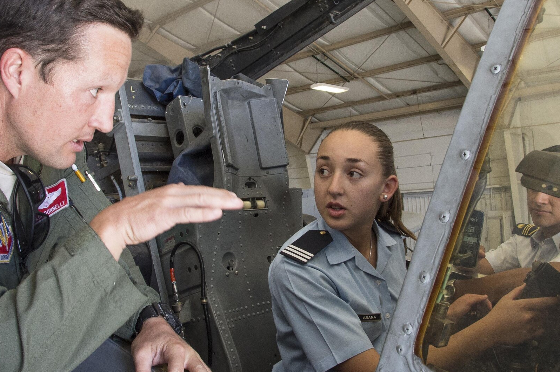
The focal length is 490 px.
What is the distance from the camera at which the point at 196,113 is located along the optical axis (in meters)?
2.67

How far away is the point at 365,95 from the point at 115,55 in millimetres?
10120

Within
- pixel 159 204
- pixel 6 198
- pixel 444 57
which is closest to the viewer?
pixel 159 204

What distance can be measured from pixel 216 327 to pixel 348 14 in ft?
6.32

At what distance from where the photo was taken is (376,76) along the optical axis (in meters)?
9.62

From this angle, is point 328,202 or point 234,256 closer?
point 328,202

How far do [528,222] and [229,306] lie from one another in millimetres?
1770

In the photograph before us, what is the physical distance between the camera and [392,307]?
1.40 meters

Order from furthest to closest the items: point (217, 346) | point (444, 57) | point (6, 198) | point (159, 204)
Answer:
point (444, 57)
point (217, 346)
point (6, 198)
point (159, 204)

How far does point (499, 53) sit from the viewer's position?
67cm

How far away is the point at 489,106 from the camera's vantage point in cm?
67

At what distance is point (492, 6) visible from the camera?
674 centimetres

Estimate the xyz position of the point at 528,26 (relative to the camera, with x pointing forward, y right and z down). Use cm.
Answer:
(68, 35, -22)

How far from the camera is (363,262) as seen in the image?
1.40 meters

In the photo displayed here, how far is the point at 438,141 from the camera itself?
35.5ft

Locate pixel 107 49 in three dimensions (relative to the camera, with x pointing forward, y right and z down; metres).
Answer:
(1.04, -0.37, -0.29)

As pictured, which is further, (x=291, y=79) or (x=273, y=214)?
(x=291, y=79)

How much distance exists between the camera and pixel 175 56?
28.9ft

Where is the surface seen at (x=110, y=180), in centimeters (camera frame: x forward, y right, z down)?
(293, -102, -4)

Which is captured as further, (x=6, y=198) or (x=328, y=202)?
(x=328, y=202)

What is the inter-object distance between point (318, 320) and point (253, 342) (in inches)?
46.6

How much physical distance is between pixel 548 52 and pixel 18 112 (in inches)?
38.5

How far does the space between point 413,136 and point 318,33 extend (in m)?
8.78
